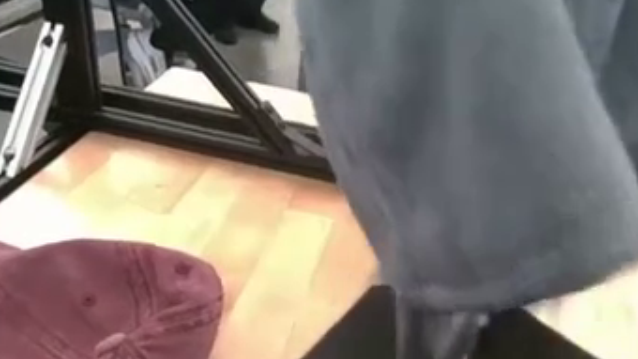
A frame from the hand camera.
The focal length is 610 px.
> Going 10 cm along the direction the fingers point: short of the cap located at (19,337) still? Answer yes or no.
Yes
> Sideways and up-down adjustment to point the claw at the cap located at (19,337)? Roughly is fine.
Left by 22 cm; down by 14 cm
